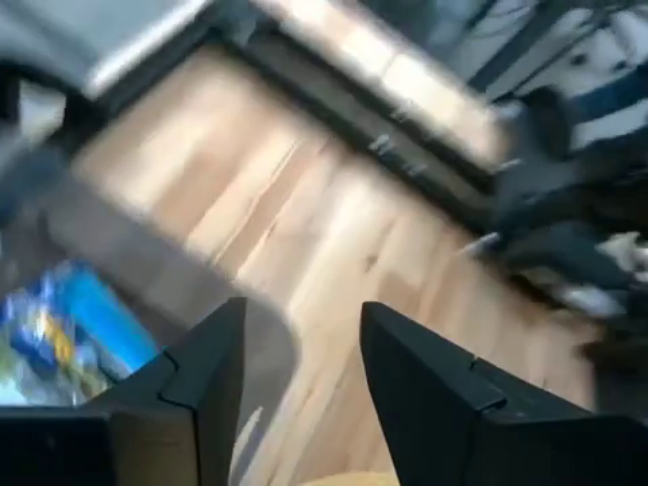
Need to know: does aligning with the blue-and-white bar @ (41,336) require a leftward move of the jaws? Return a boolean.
True

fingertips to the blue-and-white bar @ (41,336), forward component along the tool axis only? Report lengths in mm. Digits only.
99

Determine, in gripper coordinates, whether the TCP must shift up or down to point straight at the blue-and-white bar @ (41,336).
down

